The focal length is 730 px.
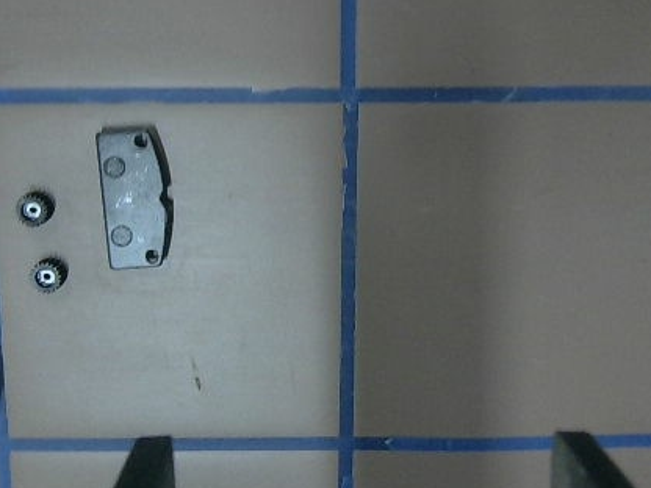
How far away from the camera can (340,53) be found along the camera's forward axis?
464 millimetres

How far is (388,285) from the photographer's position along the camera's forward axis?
486mm

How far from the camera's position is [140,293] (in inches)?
18.97

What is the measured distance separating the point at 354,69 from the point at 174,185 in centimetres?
14.0

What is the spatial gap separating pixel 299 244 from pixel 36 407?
209mm

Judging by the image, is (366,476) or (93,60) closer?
(93,60)

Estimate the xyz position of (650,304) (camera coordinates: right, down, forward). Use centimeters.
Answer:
(21.6, 4.0, 49.3)

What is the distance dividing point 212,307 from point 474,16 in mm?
257

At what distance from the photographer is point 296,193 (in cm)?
47.6

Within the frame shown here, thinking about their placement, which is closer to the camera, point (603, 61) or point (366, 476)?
point (603, 61)

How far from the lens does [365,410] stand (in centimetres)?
49.8

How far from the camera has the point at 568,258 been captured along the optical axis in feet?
1.599

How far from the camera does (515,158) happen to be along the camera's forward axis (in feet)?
1.565

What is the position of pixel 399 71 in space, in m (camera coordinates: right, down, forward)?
(0.048, -0.112, 0.467)

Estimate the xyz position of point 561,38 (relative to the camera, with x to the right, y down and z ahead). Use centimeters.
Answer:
(15.2, -13.3, 46.7)

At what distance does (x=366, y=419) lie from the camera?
49.9cm

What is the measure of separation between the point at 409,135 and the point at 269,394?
0.197 metres

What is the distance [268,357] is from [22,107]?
0.231m

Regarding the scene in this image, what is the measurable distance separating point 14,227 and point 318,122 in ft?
0.696

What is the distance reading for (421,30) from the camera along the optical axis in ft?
1.522
